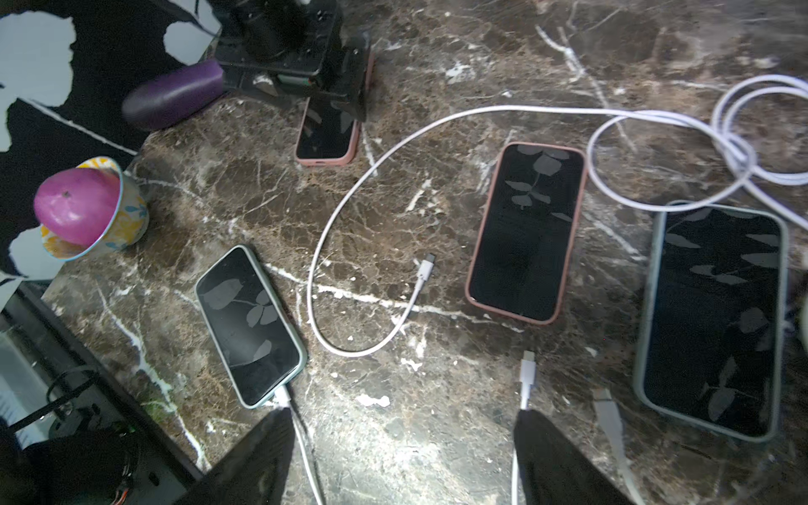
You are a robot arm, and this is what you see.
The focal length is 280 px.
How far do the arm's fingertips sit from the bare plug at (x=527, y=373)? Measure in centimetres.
16.2 cm
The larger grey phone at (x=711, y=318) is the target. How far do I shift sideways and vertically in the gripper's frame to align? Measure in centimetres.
Right by 22.0 cm, down by 3.7 cm
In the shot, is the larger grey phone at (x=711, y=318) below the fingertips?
No
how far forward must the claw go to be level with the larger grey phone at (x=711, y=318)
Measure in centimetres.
10.1 cm
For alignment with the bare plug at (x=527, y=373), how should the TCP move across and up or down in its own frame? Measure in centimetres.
Right by 9.8 cm, down by 8.5 cm
